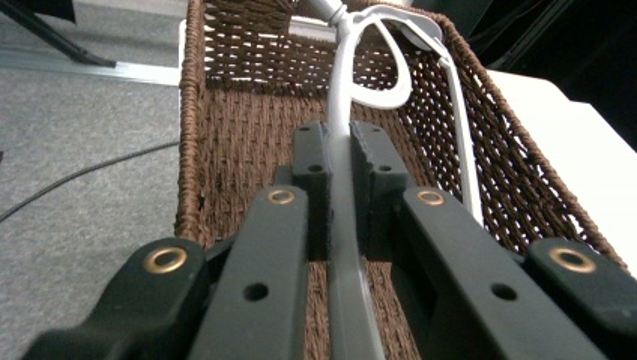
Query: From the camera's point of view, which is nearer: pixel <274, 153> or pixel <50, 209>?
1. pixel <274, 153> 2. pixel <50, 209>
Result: 1. pixel <274, 153>
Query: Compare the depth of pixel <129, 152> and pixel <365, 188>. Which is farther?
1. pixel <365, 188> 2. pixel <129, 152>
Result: 2. pixel <129, 152>
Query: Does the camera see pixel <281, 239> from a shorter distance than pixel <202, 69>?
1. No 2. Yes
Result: 2. Yes
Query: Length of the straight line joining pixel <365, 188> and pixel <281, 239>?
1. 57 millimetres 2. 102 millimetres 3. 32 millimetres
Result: 3. 32 millimetres
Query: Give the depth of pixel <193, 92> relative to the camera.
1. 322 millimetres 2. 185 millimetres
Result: 2. 185 millimetres
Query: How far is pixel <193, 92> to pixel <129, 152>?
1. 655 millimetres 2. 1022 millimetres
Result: 2. 1022 millimetres
